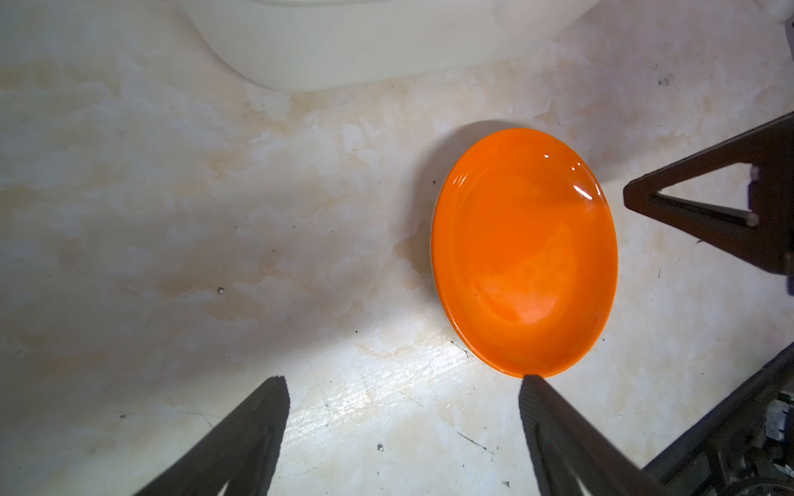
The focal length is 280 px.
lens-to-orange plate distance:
20.2 centimetres
